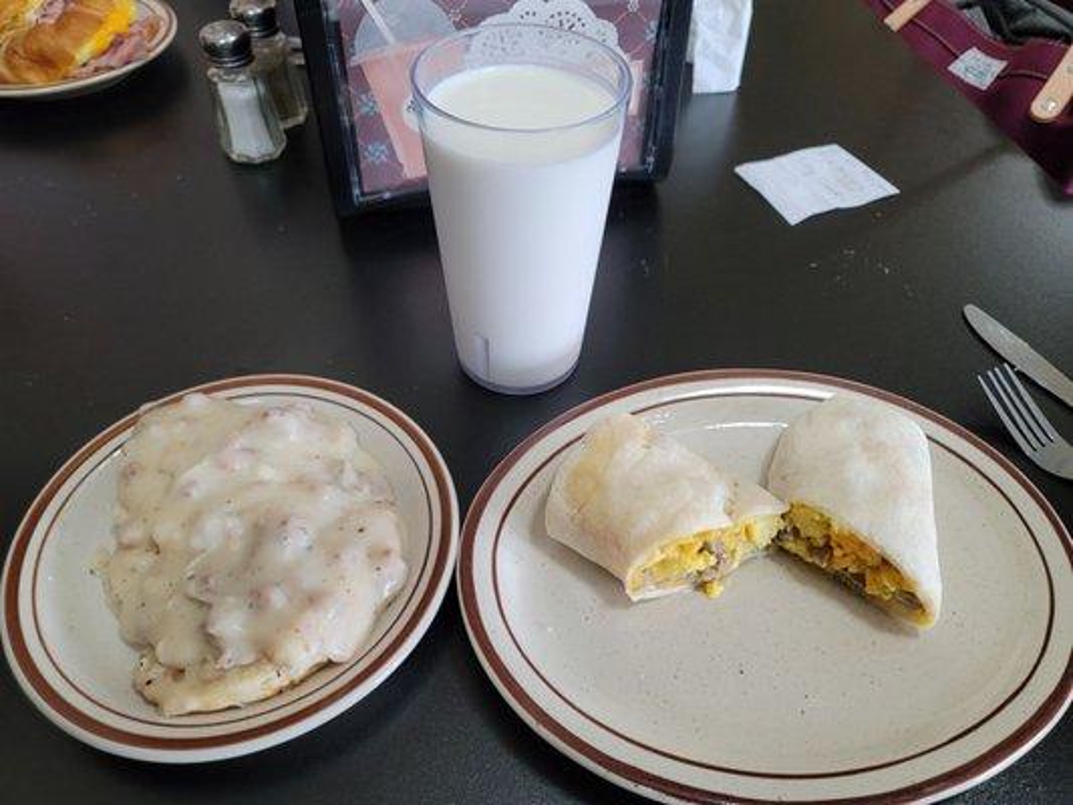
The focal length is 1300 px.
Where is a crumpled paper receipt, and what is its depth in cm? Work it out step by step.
Position in the image: (814, 182)
Endpoints: (735, 172), (896, 188)
Size in pixels = sqrt((896 - 735)**2 + (188 - 172)**2) = 162 px
Physical size ~ 9.4 cm
Distance = focal length * physical size / size in pixels = 1300 * 9.4 / 162 = 75.4 cm
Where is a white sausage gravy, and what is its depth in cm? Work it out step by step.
Position in the image: (246, 548)
Endpoints: (178, 713), (307, 407)
Size in pixels = sqrt((307 - 178)**2 + (713 - 407)**2) = 332 px
Physical size ~ 12.4 cm
Distance = focal length * physical size / size in pixels = 1300 * 12.4 / 332 = 48.6 cm
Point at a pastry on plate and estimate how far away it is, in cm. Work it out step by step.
Position in the image: (657, 512)
Endpoints: (556, 477), (765, 546)
Size in pixels = sqrt((765 - 556)**2 + (546 - 477)**2) = 220 px
Physical size ~ 8.8 cm
Distance = focal length * physical size / size in pixels = 1300 * 8.8 / 220 = 52.0 cm
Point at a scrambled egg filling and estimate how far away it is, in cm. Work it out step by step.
Position in the image: (705, 556)
Endpoints: (631, 586), (782, 526)
Size in pixels = sqrt((782 - 631)**2 + (586 - 526)**2) = 162 px
Physical size ~ 6.5 cm
Distance = focal length * physical size / size in pixels = 1300 * 6.5 / 162 = 52.2 cm
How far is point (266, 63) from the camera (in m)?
0.740
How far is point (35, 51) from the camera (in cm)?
78.8
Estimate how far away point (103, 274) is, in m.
0.684
